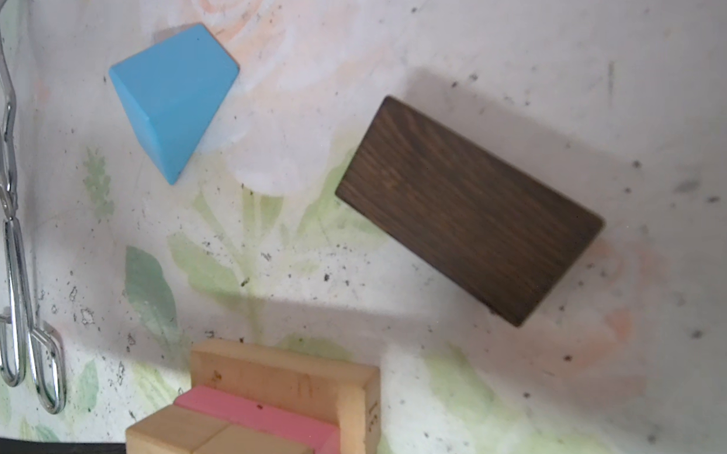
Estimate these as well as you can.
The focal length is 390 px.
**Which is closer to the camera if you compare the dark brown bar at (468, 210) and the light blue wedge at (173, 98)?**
dark brown bar

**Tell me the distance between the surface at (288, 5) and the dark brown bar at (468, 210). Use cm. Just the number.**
9.0

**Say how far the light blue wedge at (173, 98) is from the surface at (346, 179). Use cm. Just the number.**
7.0

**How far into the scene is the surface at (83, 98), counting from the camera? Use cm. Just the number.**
18.1

